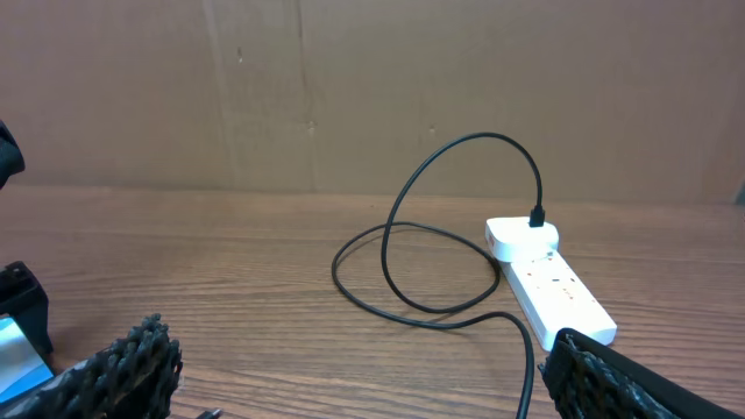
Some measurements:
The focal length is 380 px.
> What lateral offset separates the phone near (27, 371) from the gripper's fingertips in centimeters?
26.3 cm left
> How far off is the phone near (27, 371) from whoever took this picture in centimeters?
28.8 cm
